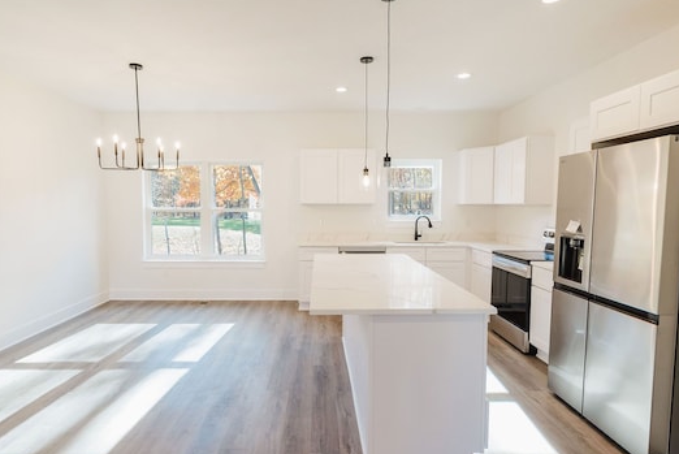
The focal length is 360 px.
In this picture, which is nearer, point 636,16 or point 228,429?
point 228,429

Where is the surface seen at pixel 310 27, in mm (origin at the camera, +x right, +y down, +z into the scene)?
(-230, -1490, 2672)

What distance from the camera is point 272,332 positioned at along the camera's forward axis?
3.94 metres

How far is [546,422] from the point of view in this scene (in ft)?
8.08

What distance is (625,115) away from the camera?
8.30ft

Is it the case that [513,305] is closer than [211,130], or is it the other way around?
[513,305]

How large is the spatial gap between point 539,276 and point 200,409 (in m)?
3.04

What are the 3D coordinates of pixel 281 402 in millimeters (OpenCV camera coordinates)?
(-427, 1266, 2559)

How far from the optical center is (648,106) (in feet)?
7.71

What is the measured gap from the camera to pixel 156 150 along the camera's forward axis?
201 inches

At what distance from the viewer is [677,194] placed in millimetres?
1952

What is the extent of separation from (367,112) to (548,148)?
2.32 meters

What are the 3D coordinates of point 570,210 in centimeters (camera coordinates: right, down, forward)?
(159, -12, 260)

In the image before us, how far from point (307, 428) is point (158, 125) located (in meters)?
4.61

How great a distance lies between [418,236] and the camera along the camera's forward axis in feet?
17.5

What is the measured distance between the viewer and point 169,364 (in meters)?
3.08

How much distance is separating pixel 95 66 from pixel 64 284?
103 inches

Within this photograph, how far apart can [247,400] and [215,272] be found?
9.70ft

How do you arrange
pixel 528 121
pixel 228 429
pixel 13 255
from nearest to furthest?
pixel 228 429
pixel 13 255
pixel 528 121

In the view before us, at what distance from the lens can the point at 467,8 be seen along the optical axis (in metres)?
2.47

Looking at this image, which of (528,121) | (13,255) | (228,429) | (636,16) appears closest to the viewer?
(228,429)

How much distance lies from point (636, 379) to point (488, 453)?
907mm

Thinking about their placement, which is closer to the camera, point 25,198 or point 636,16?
point 636,16
